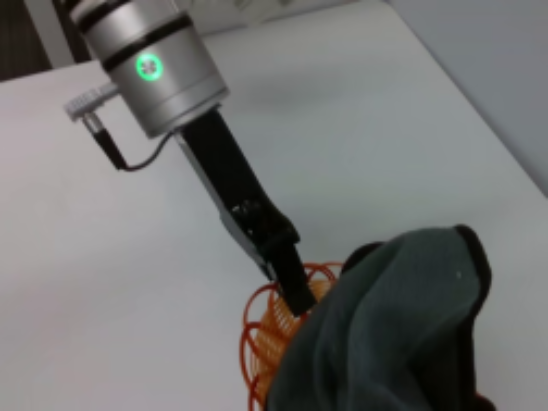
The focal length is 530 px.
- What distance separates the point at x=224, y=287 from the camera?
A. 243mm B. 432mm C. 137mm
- B
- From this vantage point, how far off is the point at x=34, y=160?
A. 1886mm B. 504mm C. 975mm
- B
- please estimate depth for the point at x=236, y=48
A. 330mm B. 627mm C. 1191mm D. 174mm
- B
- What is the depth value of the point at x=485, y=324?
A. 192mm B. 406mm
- B
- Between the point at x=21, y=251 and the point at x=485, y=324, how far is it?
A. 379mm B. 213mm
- A
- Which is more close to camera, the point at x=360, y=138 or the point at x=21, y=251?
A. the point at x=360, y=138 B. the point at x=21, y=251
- B
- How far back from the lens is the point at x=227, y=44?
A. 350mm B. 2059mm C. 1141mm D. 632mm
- D
